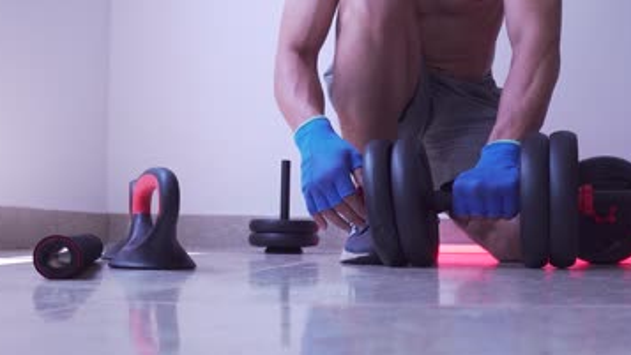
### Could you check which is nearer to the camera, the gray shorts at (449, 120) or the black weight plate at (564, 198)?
the black weight plate

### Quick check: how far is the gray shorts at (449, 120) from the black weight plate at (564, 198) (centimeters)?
roughly 66.6 centimeters

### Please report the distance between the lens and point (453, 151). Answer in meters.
roughly 2.198 meters

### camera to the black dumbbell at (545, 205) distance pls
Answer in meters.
roughly 1.603 meters

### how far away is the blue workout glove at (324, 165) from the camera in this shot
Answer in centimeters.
roughly 172.9 centimeters

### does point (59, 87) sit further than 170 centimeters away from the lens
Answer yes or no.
yes

